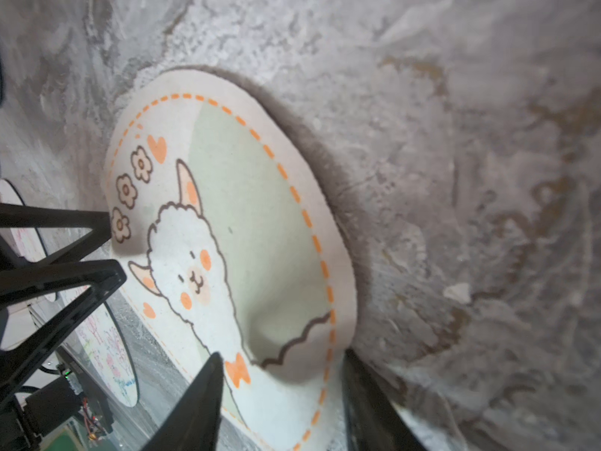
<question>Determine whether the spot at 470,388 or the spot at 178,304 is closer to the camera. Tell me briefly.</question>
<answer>That would be the spot at 470,388.</answer>
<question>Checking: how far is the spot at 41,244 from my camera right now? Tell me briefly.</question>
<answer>I'd say 0.318 metres.</answer>
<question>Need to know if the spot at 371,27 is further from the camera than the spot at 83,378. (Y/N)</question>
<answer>N</answer>
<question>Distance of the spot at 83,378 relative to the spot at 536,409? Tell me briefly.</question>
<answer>Roughly 0.542 metres.</answer>
